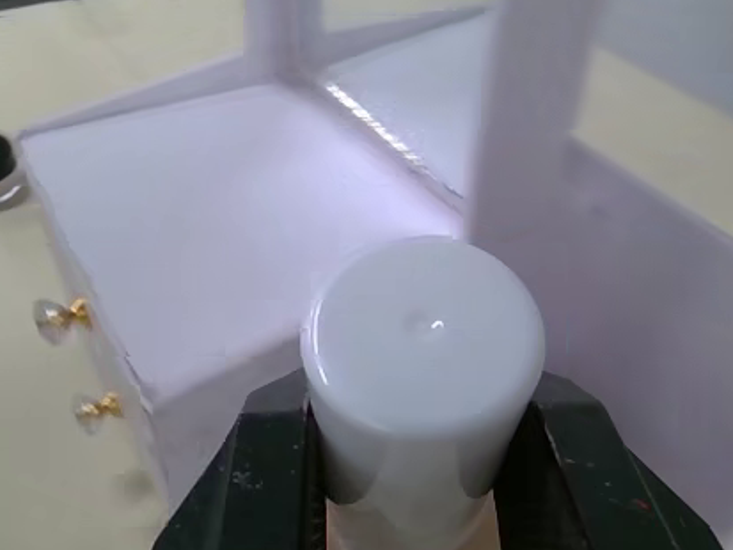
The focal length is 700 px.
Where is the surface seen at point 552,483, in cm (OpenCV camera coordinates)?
(1.9, 2.1, 7.1)

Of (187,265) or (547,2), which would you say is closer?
(547,2)

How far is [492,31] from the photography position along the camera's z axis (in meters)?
0.175

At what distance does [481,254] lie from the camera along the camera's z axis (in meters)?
0.087

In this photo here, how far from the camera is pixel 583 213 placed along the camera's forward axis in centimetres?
24.5

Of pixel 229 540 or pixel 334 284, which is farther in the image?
pixel 334 284

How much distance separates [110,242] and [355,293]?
179 mm

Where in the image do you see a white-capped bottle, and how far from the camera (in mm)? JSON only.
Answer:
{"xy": [423, 368], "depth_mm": 75}

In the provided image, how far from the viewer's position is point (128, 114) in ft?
0.983

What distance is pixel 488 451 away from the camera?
7.8 cm

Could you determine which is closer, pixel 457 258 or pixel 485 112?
pixel 457 258

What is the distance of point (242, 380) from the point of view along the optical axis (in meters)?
0.198

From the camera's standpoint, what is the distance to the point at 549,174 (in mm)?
220

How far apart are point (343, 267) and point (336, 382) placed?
16 mm

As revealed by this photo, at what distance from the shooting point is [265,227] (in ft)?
0.811

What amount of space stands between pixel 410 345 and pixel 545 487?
0.067ft

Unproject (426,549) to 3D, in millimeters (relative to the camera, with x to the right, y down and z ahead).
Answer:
(8, 37, 92)
